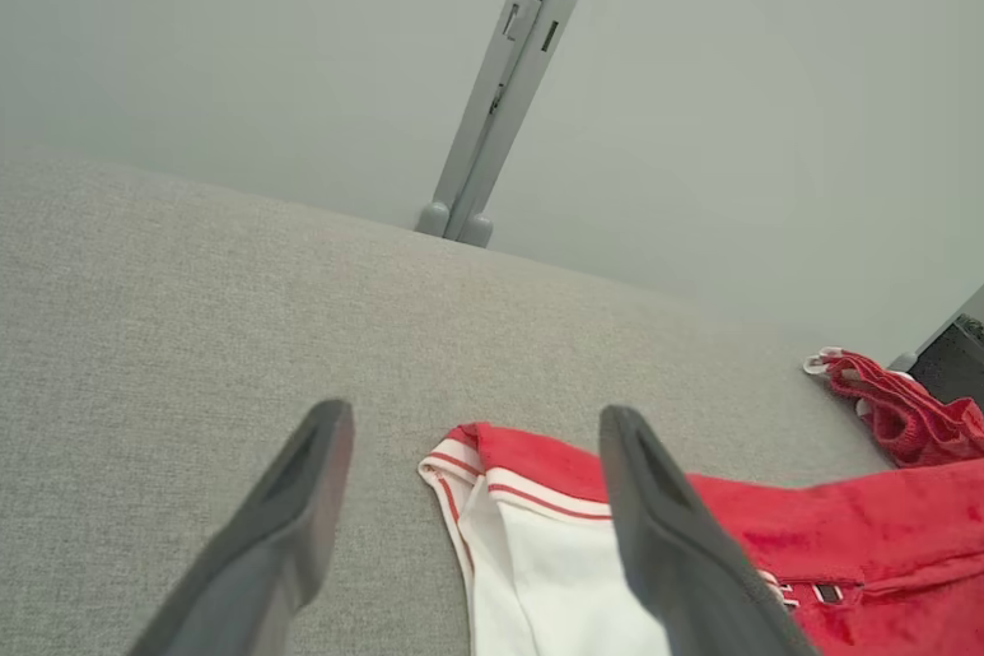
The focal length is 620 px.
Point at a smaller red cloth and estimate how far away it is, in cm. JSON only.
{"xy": [929, 432], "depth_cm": 46.4}
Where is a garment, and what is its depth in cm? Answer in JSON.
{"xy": [929, 610], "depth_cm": 33.8}
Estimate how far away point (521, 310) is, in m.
0.447
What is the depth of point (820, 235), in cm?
100.4
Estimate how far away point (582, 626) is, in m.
0.249
